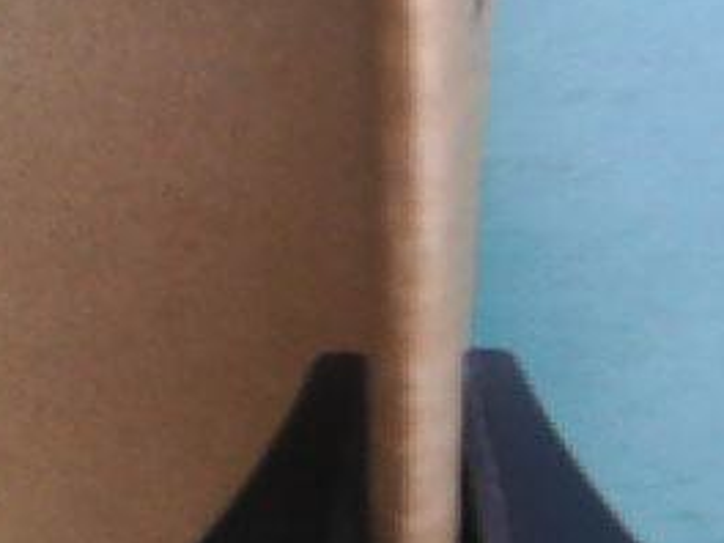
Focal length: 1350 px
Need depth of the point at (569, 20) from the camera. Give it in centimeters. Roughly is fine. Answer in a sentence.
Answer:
The z-distance from the camera to the point at (569, 20) is 26 cm.
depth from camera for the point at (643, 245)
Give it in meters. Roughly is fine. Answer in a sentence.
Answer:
In this image, the depth of the point at (643, 245) is roughly 0.27 m.
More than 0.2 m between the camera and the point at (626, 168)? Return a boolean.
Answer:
true
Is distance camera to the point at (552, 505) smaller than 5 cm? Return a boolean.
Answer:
false
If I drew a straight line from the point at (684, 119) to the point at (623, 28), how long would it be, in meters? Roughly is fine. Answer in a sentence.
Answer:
From the point at (684, 119) to the point at (623, 28) it is 0.02 m.
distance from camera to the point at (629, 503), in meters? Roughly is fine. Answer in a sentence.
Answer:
The range from the camera to the point at (629, 503) is 0.27 m.
